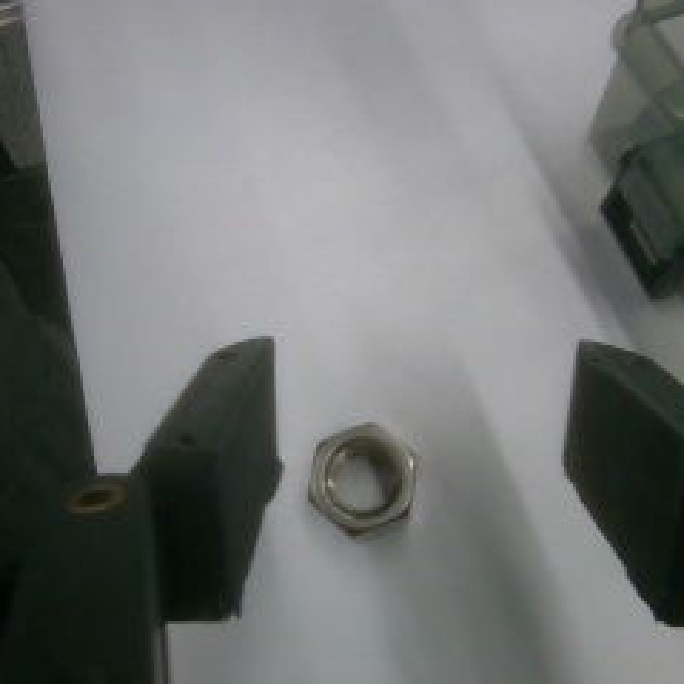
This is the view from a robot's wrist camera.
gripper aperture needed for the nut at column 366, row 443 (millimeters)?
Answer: 20 millimeters
